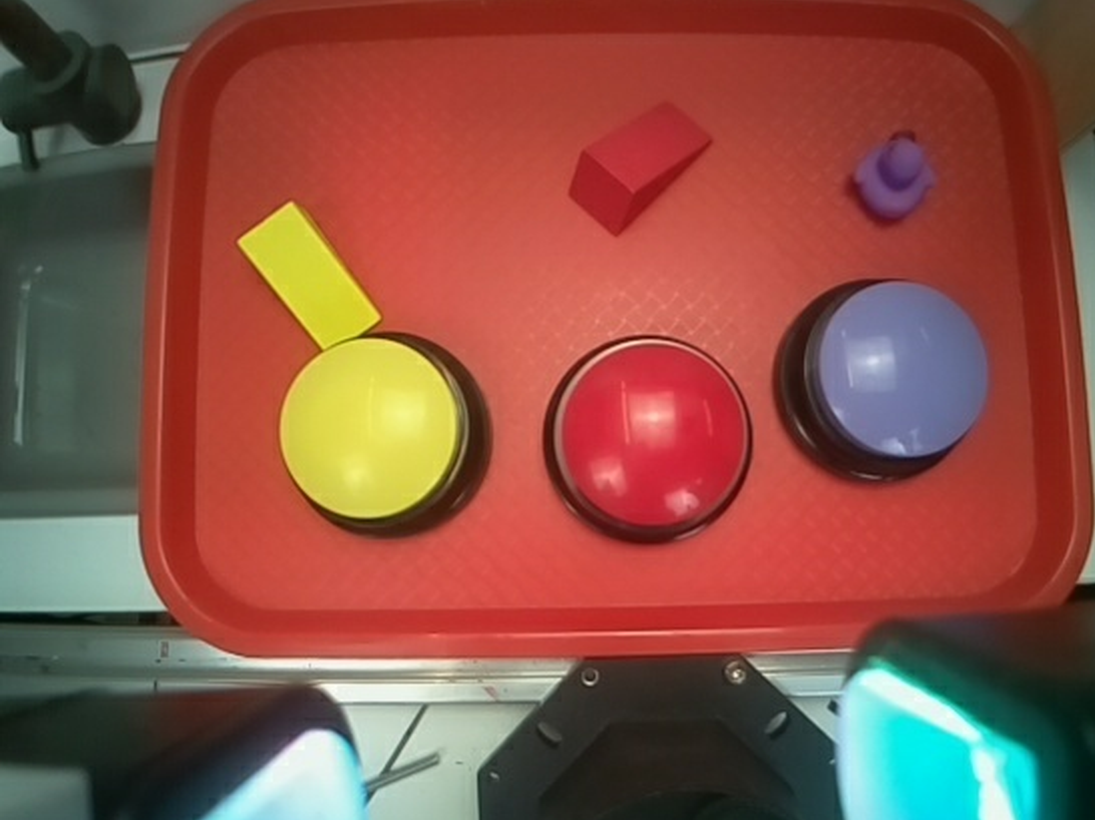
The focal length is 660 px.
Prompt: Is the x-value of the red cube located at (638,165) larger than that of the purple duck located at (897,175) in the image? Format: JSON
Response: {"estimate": "no"}

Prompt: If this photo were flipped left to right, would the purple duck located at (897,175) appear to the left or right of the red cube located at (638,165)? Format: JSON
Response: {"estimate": "left"}

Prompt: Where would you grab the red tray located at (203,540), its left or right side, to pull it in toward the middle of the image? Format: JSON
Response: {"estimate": "right"}

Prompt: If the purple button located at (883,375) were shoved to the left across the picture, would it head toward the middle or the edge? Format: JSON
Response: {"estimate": "the middle"}

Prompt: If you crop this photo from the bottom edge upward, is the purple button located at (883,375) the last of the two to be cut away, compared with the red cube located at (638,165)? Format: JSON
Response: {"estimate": "no"}

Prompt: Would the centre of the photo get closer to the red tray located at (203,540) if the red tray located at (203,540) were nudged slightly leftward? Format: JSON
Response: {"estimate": "no"}

